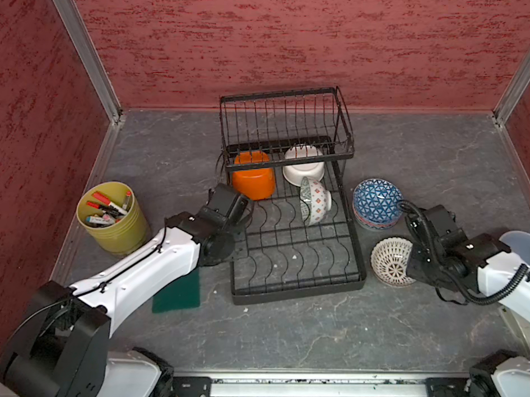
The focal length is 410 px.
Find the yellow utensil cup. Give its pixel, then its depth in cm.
(110, 210), 90.2 cm
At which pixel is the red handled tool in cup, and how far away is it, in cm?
(108, 212), 90.6 cm
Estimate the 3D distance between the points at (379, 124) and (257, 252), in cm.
54.4
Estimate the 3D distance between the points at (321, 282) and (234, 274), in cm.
19.2
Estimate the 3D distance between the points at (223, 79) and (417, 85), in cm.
57.2
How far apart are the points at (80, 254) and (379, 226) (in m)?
0.696
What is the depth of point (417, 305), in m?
0.874
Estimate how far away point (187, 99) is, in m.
1.243
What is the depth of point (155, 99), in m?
1.247
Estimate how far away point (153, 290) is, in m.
0.536
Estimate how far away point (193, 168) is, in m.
1.108
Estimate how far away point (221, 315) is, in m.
0.853
